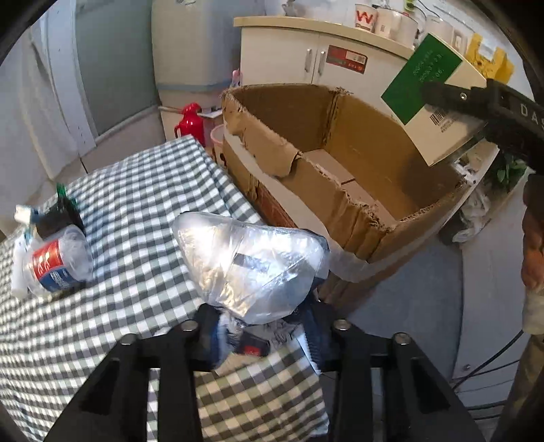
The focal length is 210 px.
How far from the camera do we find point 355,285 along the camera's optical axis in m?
0.160

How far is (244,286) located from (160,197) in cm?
20.8

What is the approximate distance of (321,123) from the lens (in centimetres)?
35.5

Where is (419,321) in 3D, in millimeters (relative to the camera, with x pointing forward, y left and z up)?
(498, -503, -287)

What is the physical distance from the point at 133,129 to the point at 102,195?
1.094 metres

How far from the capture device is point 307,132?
358mm

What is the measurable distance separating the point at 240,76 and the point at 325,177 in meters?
0.951

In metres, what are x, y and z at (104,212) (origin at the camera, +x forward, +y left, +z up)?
(0.222, 0.214, 0.028)

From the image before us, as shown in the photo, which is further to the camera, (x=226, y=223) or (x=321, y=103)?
(x=321, y=103)

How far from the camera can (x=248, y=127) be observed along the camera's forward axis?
0.185 metres

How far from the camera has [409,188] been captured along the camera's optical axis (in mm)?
266

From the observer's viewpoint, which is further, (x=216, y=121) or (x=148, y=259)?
(x=216, y=121)

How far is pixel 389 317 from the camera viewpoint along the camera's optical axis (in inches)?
20.11

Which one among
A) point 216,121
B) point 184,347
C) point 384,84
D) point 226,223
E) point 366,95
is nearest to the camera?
point 184,347

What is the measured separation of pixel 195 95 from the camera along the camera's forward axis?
84.0cm

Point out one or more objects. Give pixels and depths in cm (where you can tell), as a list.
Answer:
- red-and-blue label [56, 261]
- crumpled clear plastic bottle [251, 265]
- cardboard carton [357, 204]: 11.4 cm
- checked desk [136, 187]: 24.8 cm

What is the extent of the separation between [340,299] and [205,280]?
0.441 ft

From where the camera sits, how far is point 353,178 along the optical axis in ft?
1.194
